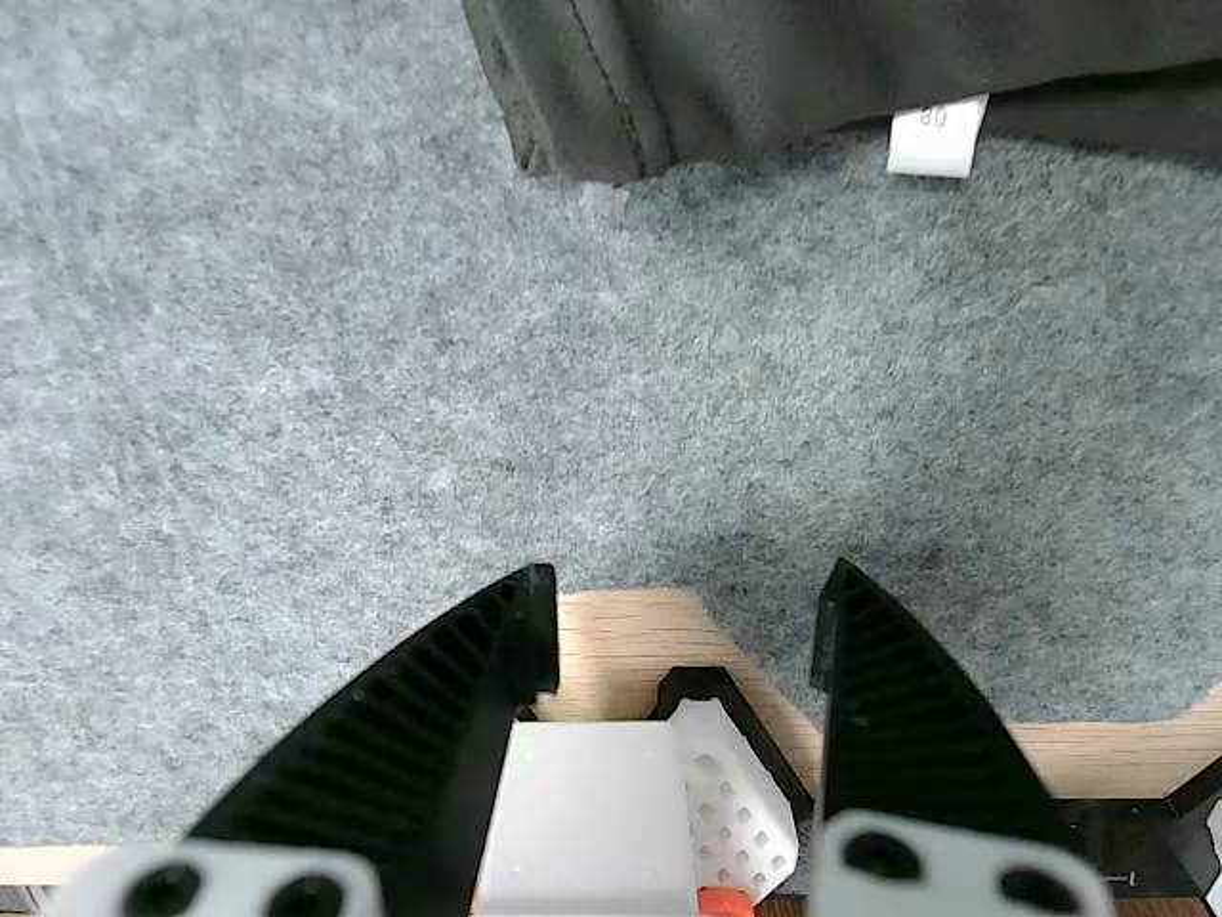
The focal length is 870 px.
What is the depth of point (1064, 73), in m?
0.15
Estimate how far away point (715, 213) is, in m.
0.17
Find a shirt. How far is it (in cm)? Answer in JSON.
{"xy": [764, 58], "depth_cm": 14.8}
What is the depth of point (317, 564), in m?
0.21
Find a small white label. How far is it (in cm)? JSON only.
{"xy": [936, 140], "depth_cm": 15.4}
